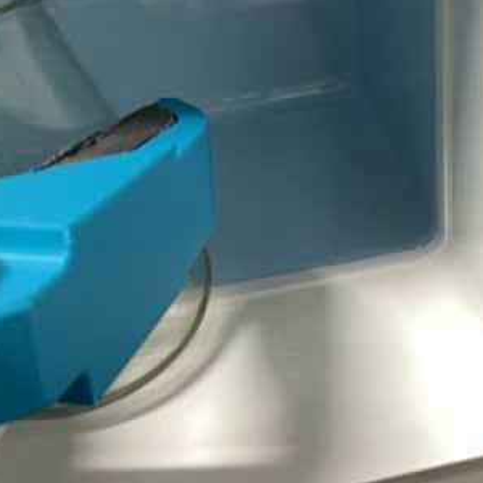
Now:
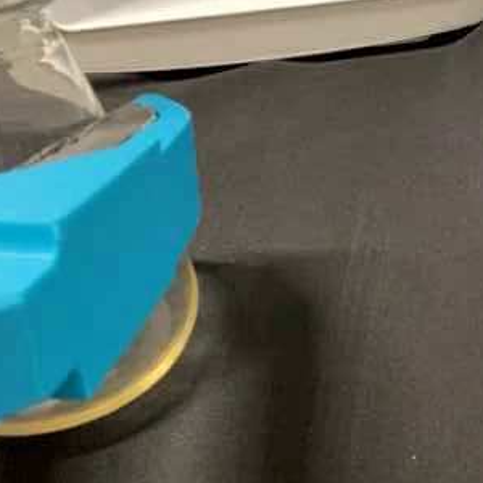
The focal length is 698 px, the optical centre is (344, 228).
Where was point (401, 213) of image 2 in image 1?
out of view
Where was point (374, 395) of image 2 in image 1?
out of view
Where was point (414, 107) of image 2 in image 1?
out of view
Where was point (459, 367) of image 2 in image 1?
out of view
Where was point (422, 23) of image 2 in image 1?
out of view
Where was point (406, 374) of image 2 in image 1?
out of view
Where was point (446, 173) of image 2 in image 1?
out of view
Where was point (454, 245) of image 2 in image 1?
out of view
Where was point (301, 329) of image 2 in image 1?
out of view
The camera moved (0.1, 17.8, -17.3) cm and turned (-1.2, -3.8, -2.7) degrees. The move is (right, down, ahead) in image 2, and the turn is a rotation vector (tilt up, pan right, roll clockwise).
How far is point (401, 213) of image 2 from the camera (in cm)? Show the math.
In image 1: out of view, so can't triangulate
Depth ≈ 25.2 cm
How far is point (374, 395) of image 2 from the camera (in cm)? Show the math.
In image 1: out of view, so can't triangulate
Depth ≈ 19.0 cm
